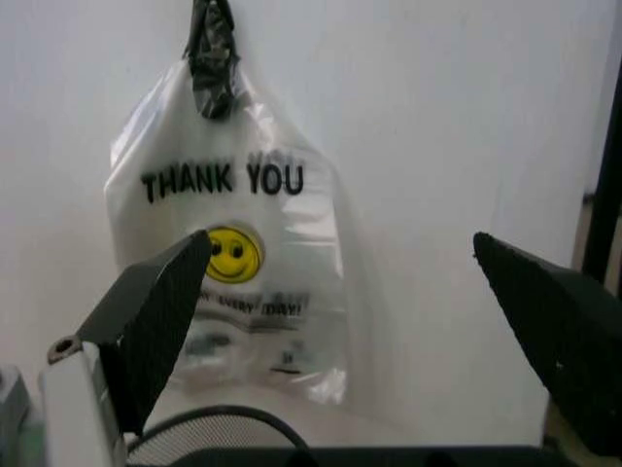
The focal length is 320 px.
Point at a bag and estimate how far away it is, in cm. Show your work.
Location: (206, 158)
Opposite edges: (109, 218), (334, 194)
Span in pixels = sqrt((334 - 109)^2 + (218 - 194)^2) = 226 px
True span ≈ 29.0 cm
Distance from the camera = focal length * true span / span in pixels = 320 * 29.0 / 226 = 41.1 cm
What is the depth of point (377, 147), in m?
0.436
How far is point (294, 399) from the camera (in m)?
0.524
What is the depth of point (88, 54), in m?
0.432
